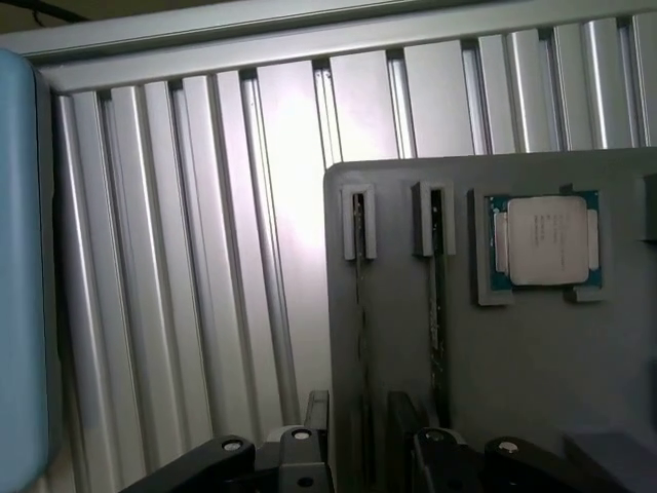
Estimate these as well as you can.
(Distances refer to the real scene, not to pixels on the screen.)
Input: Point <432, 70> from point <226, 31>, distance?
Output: 4.5 inches.
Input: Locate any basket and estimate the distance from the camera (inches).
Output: Not in frame.
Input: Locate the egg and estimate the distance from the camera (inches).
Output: No egg in this image.
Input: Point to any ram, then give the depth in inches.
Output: <358, 298>, 8.0 inches
